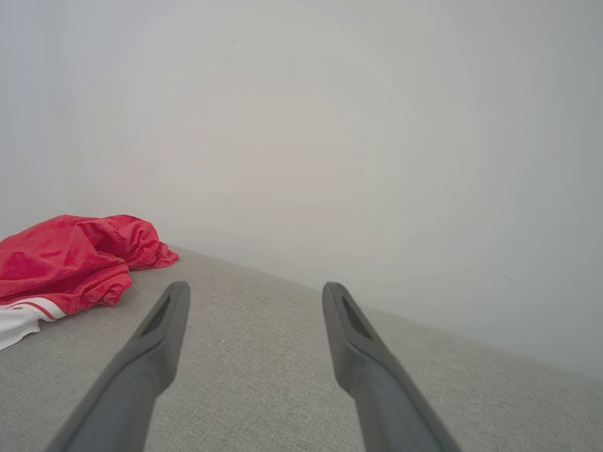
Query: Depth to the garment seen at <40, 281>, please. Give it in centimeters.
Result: 31.1
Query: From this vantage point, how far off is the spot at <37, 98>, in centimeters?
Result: 78.6
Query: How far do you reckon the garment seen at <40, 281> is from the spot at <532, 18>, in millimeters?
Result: 629
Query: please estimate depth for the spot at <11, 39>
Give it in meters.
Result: 0.721
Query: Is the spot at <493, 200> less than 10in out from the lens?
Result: No.
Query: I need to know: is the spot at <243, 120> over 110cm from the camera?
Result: No.
